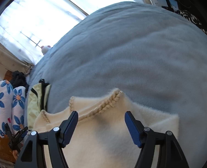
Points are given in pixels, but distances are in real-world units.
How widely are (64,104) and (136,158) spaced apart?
0.265 metres

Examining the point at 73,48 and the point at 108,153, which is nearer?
the point at 108,153

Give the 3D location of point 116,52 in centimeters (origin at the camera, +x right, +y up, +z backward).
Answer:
(4.1, 9.8, -24.5)

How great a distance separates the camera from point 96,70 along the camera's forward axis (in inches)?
9.91

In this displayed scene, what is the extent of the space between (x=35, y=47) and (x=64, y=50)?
0.940m

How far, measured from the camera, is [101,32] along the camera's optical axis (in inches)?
13.58

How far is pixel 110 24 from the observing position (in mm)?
342

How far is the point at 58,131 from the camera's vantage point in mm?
63

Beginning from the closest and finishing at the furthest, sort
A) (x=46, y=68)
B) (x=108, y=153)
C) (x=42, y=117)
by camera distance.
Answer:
(x=108, y=153) < (x=42, y=117) < (x=46, y=68)

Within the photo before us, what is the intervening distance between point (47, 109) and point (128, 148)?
36.4 cm

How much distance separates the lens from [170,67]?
0.150 meters

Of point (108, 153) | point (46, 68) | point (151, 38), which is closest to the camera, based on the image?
point (108, 153)

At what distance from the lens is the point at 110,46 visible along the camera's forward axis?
27.3cm

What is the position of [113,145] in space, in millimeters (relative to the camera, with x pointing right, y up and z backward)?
(21, -119, -131)

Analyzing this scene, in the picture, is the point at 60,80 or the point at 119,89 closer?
the point at 119,89

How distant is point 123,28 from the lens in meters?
0.286

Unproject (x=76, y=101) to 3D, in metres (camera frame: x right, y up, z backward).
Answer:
(-0.071, -0.046, -0.215)

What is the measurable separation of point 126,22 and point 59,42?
28.08 inches

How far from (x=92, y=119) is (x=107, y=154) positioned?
0.275 feet

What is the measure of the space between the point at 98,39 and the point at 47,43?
3.359ft

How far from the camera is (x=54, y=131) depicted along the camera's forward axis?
0.061 metres

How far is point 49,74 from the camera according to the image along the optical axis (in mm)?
432
